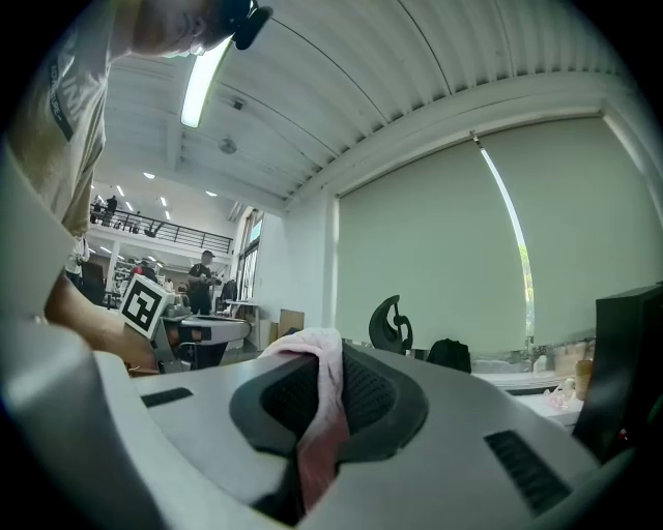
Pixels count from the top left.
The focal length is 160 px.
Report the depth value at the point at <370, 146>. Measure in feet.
5.0 ft.
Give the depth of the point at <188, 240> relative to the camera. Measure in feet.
17.9 ft.
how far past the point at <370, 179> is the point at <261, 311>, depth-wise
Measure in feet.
3.8 ft.
